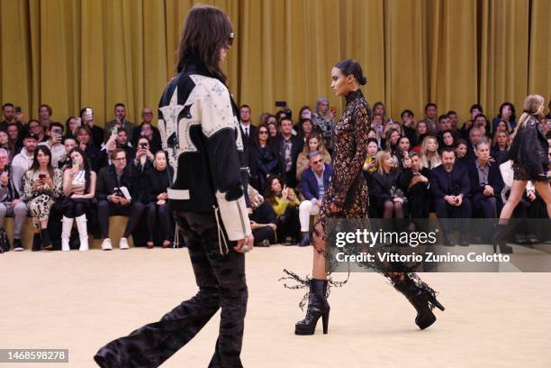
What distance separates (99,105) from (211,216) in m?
10.1

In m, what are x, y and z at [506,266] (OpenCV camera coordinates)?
(2.35, 0.84, 8.21)

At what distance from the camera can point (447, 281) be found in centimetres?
719

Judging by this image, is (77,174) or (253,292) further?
(77,174)

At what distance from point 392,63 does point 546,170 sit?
5724 millimetres

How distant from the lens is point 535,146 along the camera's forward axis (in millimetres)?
8562

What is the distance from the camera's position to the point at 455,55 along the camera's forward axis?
14297 millimetres

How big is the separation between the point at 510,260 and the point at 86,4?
8.16m

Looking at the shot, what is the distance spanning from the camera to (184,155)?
361cm

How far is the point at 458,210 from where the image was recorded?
33.7 feet

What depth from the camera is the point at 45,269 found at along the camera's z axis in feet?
27.3

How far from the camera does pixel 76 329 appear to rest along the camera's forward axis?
5320 millimetres

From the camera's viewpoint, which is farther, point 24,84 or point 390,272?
point 24,84

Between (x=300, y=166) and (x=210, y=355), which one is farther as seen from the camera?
(x=300, y=166)

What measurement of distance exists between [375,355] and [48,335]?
2120 mm

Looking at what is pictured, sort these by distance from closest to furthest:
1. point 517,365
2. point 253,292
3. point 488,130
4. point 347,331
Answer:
point 517,365 → point 347,331 → point 253,292 → point 488,130

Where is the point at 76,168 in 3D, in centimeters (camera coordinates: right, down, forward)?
(-254, -20, 1027)

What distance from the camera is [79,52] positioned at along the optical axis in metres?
13.5

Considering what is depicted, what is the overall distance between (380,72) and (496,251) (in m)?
5.88

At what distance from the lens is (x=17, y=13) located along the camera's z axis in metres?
13.4

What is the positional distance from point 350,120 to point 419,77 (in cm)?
961

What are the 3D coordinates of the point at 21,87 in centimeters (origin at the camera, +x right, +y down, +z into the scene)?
(-423, -161, 1341)

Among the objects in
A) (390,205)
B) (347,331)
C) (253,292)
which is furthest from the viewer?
(390,205)
